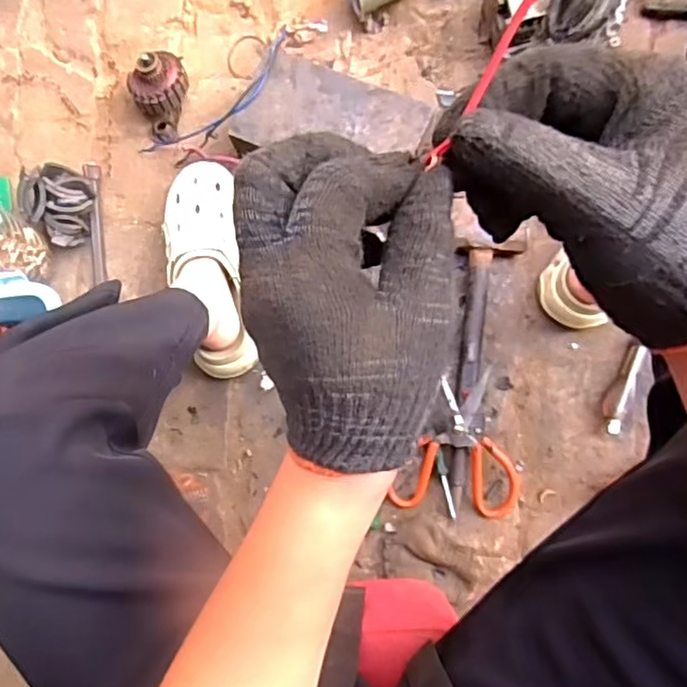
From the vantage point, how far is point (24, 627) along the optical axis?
355mm

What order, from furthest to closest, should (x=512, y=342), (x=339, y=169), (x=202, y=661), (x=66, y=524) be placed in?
1. (x=512, y=342)
2. (x=66, y=524)
3. (x=202, y=661)
4. (x=339, y=169)

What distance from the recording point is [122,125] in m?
0.83

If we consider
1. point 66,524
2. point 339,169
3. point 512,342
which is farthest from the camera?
point 512,342

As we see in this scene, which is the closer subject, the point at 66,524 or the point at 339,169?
the point at 339,169

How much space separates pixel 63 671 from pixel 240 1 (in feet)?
2.68

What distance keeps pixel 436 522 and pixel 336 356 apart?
0.60 meters

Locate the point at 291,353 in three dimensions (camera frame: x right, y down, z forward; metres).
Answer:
(-0.021, 0.005, 0.227)

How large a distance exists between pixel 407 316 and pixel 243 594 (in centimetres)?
14.6

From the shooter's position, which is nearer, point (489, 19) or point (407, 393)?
point (407, 393)

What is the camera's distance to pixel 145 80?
790 mm

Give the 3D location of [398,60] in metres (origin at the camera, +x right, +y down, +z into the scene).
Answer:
(0.062, -0.356, 0.833)

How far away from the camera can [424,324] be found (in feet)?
0.77

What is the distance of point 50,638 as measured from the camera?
366mm

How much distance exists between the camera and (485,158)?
237 millimetres

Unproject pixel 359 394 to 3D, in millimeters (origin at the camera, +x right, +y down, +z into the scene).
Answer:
(5, 20, 231)

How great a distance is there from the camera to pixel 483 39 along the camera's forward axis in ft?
2.69

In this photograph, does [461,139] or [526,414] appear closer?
[461,139]

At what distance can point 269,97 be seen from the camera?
2.524 ft

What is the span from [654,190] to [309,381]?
0.14m

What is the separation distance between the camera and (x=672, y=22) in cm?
80.5

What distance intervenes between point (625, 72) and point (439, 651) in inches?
17.31

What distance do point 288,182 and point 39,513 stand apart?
0.855 ft
